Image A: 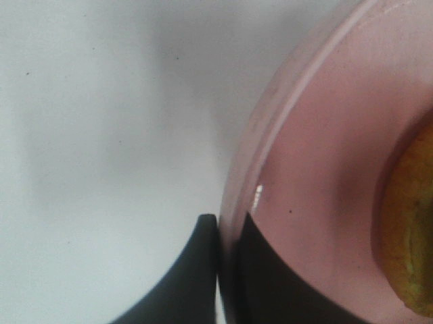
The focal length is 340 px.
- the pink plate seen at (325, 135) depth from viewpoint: 5 in
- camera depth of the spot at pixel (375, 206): 6 in
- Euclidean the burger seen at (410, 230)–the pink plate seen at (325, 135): 2 in
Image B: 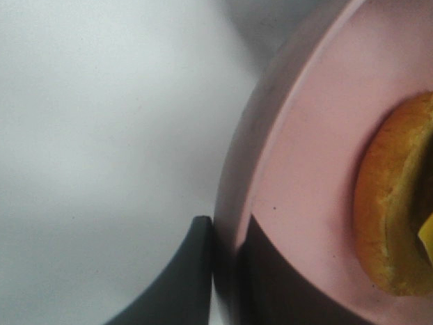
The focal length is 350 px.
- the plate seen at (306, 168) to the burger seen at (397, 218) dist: 2 in
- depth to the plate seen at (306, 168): 5 in
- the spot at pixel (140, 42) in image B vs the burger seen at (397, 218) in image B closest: the burger seen at (397, 218) in image B
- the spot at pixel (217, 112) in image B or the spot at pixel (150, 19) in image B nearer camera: the spot at pixel (150, 19) in image B
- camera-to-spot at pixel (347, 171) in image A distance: 6 in
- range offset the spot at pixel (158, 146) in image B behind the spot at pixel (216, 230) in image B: 5 in
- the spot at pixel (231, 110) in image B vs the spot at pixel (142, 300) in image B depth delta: 7 in
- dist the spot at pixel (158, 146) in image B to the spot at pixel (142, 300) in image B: 7 in
